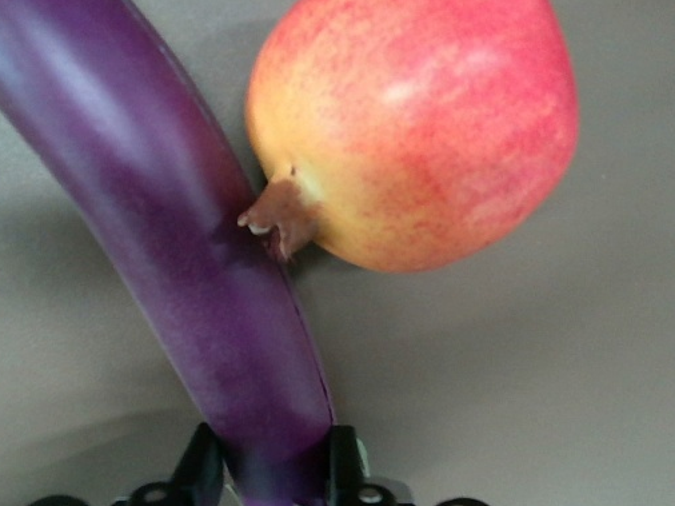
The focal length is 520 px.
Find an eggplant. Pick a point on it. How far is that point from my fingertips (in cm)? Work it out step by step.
Where the fingertips would meet: at (274, 455), depth ≈ 16.4 cm
Eggplant: at (28, 12), depth ≈ 10.4 cm
Forward = object depth - fingertip depth = 10.4 - 16.4 = -6.0 cm
Right of the fingertips ≈ -4.6 cm
Down from the fingertips ≈ -11.2 cm
Distance = sqrt(forward^2 + right^2 + down^2) = sqrt((-6.0)^2 + (-4.6)^2 + (-11.2)^2) = 13.5 cm
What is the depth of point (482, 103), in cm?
10.5
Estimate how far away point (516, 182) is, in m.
0.112
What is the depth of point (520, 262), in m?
0.188
